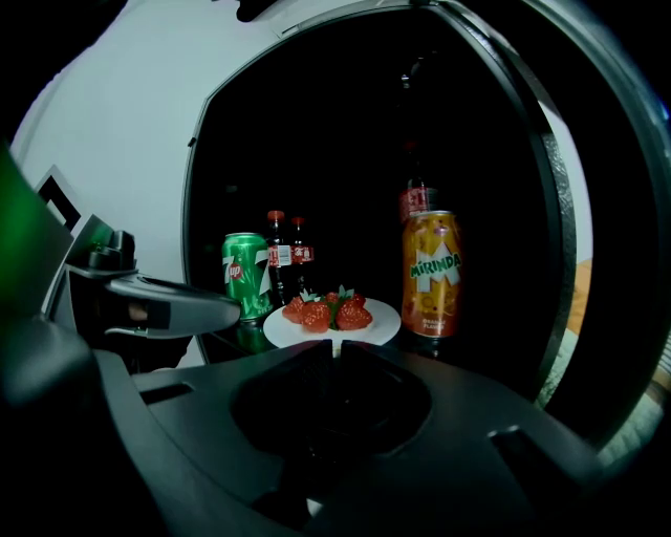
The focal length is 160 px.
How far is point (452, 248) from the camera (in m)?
0.110
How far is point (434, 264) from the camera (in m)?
0.116
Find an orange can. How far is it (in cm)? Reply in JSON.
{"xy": [432, 237], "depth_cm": 11.5}
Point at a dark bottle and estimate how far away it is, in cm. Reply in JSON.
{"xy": [278, 244], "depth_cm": 24.1}
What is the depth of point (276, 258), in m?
0.234
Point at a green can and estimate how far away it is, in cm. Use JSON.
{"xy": [243, 251], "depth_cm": 17.8}
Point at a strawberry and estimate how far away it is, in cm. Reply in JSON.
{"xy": [352, 318], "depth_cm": 14.1}
